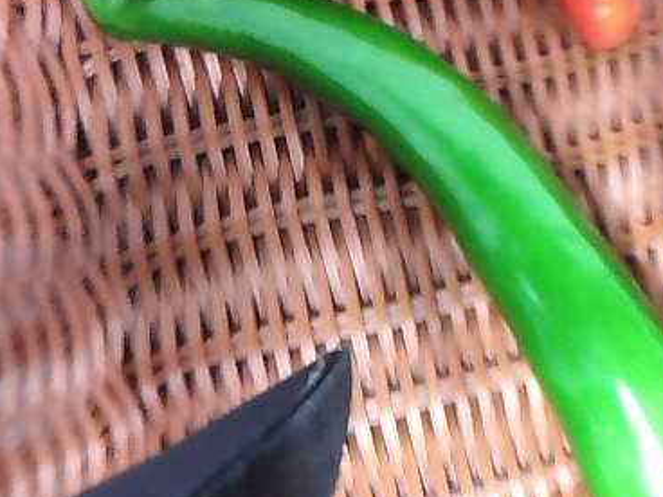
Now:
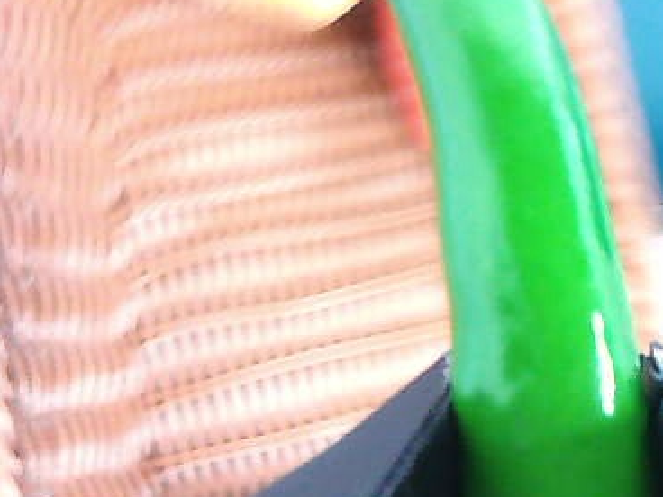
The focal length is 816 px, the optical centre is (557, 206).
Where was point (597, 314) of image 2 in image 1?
moved
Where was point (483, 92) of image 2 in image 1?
moved
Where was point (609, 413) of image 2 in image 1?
moved
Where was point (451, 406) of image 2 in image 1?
on the gripper
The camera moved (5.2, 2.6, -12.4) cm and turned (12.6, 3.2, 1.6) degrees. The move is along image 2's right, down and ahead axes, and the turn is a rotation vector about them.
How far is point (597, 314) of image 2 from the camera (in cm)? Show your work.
In image 1: it moved, so can't triangulate
Depth ≈ 10.4 cm
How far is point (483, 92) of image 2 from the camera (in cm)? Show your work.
In image 1: it moved, so can't triangulate
Depth ≈ 10.7 cm
